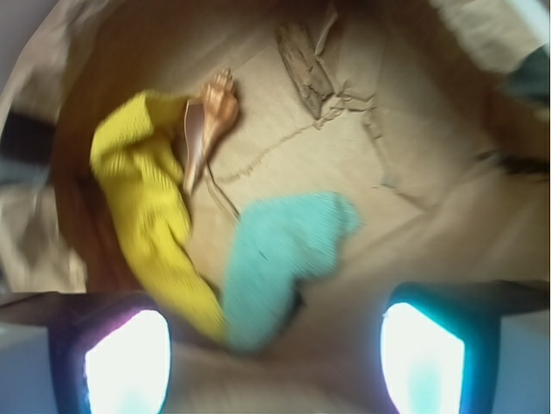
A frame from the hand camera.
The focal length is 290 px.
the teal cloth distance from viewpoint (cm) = 17.8
